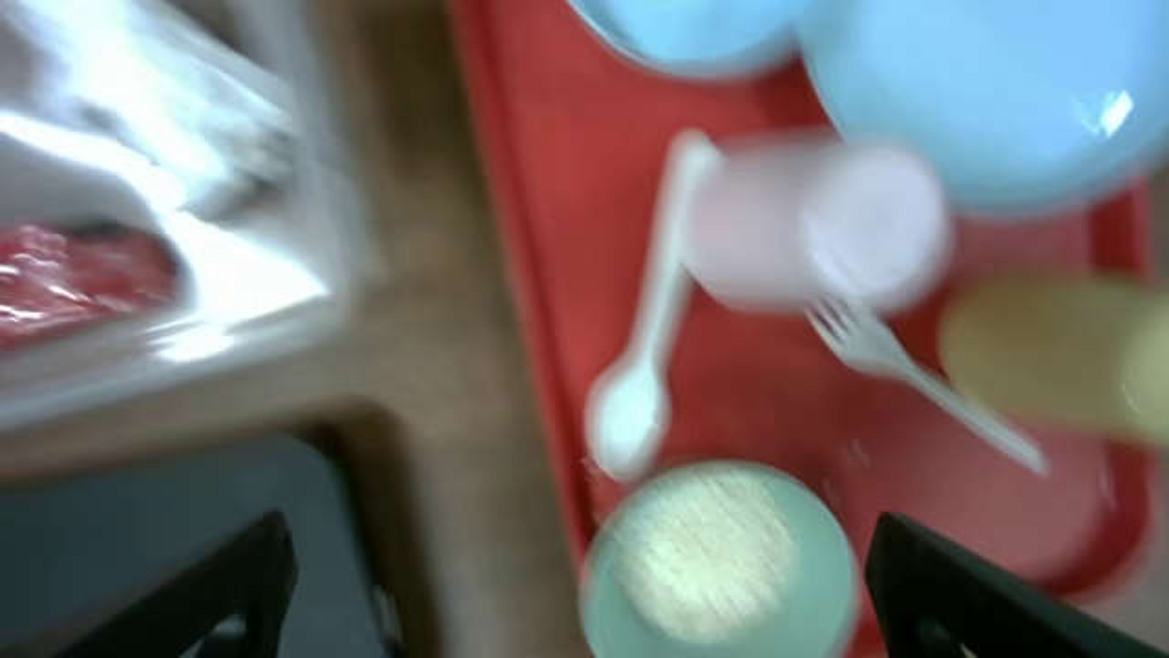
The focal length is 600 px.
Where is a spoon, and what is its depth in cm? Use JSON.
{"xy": [627, 417], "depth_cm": 28.5}
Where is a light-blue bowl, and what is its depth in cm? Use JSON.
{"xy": [1016, 84], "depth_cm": 27.9}
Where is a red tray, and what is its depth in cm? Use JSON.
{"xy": [578, 116], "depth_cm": 27.2}
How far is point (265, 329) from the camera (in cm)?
27.6
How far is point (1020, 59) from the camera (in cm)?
27.8
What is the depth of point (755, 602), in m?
0.284
